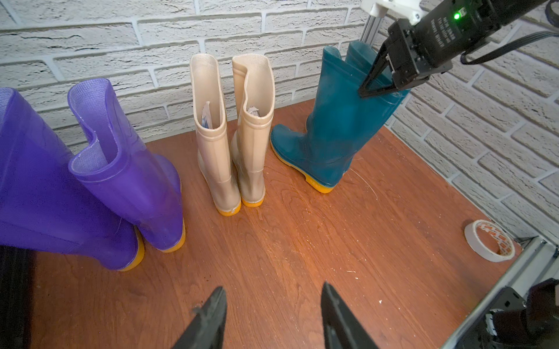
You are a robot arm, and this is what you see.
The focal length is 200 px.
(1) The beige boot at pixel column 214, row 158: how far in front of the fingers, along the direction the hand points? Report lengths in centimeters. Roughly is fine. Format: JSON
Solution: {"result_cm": 20}
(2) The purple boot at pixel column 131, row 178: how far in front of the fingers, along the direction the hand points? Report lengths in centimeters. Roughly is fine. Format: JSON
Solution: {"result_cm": 13}
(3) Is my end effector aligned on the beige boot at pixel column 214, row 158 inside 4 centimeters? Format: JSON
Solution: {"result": false}
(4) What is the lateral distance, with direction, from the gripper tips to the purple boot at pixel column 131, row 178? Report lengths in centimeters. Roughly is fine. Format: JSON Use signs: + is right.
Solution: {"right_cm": -15}
